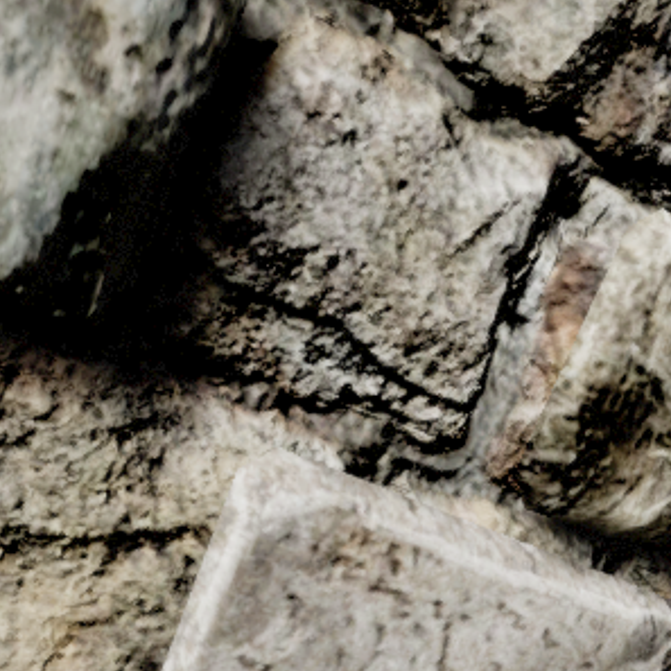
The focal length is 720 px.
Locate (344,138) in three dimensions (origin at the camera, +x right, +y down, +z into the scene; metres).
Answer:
(0.02, -0.29, 1.16)

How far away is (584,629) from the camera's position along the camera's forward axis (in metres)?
1.30

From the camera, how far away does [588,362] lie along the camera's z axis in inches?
50.1

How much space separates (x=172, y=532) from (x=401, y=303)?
525mm

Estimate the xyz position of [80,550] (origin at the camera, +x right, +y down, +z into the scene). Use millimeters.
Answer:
(-396, 341, 1133)

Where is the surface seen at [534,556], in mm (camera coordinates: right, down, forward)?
(383, 427, 1311)

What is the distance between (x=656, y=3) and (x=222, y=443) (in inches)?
40.1

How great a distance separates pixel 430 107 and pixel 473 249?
227 millimetres

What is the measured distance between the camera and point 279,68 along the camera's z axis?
113 centimetres

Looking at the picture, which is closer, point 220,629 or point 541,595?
point 220,629

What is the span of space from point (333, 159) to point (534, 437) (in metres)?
0.59

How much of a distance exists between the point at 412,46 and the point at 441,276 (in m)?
0.34

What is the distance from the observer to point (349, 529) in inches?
45.8

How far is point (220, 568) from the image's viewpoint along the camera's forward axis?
3.79 ft

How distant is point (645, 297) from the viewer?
1.25m

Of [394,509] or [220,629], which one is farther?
[394,509]

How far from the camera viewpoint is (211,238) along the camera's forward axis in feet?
3.72

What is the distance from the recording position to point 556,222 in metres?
1.26

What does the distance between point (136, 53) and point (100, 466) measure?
1.88 feet

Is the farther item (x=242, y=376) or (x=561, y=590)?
(x=561, y=590)

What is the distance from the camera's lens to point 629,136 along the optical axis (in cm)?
128
